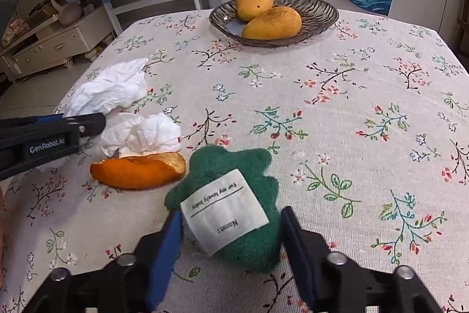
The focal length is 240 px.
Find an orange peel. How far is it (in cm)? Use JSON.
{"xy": [139, 171], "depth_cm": 13.8}
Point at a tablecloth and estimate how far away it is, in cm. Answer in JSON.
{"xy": [367, 97], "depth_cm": 16.3}
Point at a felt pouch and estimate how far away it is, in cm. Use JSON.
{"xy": [232, 167], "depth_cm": 11.7}
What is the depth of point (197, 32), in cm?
26.2
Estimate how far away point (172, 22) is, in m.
0.29
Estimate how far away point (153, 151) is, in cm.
14.7
